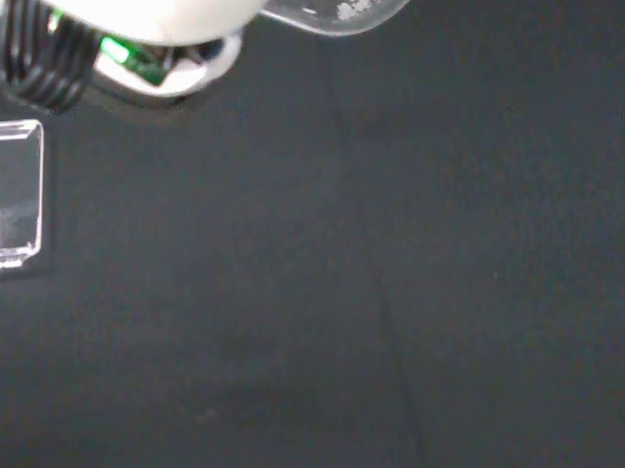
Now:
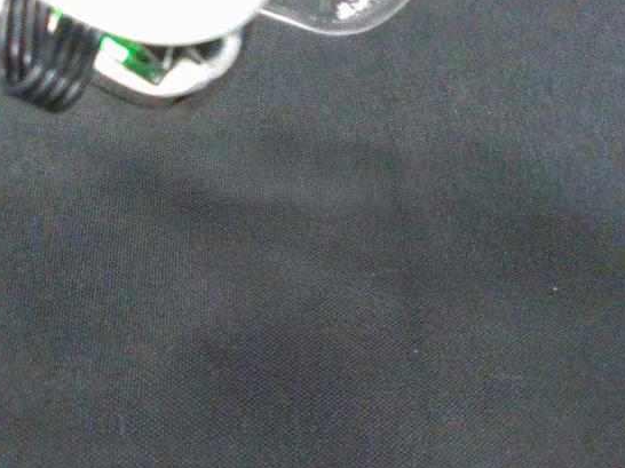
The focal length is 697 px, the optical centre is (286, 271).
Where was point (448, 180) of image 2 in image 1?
[401, 256]
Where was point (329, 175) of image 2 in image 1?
[344, 263]
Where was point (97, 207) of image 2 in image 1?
[246, 295]
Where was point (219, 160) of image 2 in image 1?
[293, 265]
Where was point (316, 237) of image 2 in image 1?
[343, 293]
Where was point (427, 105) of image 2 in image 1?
[387, 221]
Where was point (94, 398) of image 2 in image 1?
[262, 372]
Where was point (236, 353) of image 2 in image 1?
[316, 347]
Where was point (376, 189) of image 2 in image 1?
[367, 266]
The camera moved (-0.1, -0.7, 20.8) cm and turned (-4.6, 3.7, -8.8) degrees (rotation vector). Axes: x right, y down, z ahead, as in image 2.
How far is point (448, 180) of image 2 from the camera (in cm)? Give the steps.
Match in image 1: (401, 256)
Lens distortion: small
With the camera's turn undone = (401, 256) rotated by (4.6, -3.7, 8.8) degrees = (361, 215)
Shift in x = 361 - 448 = -87 px
Pixels from centre = 361 - 286 = 75 px
Depth = (focal length × move right - pixels from centre × move ahead) / shift = (697 × (-0.1) - 75 × 20.8) / (-87) = (-69.7 - 1560) / (-87) = -1629.7 / (-87) = 18.7 cm
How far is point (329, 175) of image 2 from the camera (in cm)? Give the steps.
Match in image 1: (344, 263)
Lens distortion: small
With the camera's turn undone = (344, 263) rotated by (4.6, -3.7, 8.8) degrees = (304, 213)
Shift in y = 213 - 175 = 38 px
Pixels from centre = 213 - 271 = -58 px
Depth = (focal length × move down - pixels from centre × move ahead) / shift = (697 × (-0.7) - (-58) × 20.8) / 38 = (-487.9 - (-1206.4)) / 38 = 718.5 / 38 = 18.9 cm
